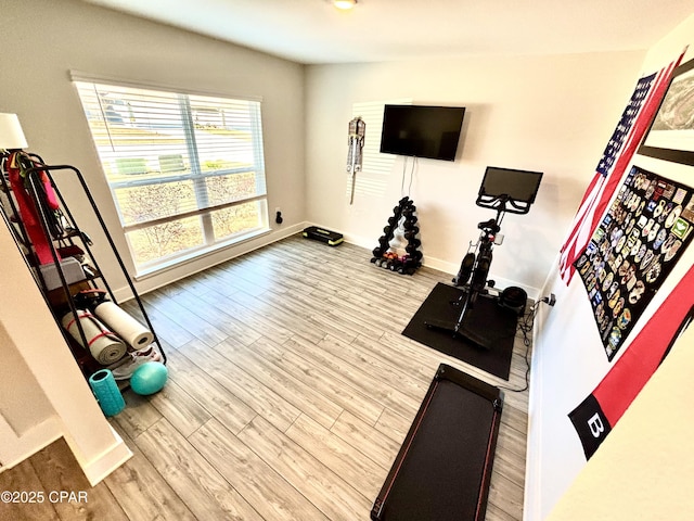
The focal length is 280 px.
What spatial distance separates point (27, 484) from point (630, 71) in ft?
15.8

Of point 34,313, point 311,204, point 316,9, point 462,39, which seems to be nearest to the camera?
point 34,313

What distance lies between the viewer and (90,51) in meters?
2.10

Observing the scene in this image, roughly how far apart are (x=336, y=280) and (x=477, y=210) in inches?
72.5

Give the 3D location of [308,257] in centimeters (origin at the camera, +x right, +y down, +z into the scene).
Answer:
(-54, -4, 389)

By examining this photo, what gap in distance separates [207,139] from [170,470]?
299cm

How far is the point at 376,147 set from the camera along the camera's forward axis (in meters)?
3.65

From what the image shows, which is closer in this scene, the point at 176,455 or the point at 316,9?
the point at 176,455

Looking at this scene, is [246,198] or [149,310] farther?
[246,198]

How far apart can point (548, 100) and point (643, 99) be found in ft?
3.01

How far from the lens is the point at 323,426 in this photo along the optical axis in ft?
5.78

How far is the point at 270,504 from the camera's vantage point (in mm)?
1390

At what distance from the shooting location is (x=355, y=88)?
3.56 m

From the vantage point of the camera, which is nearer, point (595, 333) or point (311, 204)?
point (595, 333)

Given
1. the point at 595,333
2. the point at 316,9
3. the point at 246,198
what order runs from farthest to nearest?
the point at 246,198
the point at 316,9
the point at 595,333

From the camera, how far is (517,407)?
1.94 meters

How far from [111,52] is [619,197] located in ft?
12.1

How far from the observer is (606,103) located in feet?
7.80

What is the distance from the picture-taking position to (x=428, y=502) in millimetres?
1405

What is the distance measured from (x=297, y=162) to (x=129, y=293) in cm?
276

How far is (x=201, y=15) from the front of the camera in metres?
2.14

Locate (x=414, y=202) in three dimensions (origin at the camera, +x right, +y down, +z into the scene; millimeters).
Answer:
(881, -754, 3613)

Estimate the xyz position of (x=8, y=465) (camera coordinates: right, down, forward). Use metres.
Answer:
(-1.79, 1.08, 1.47)
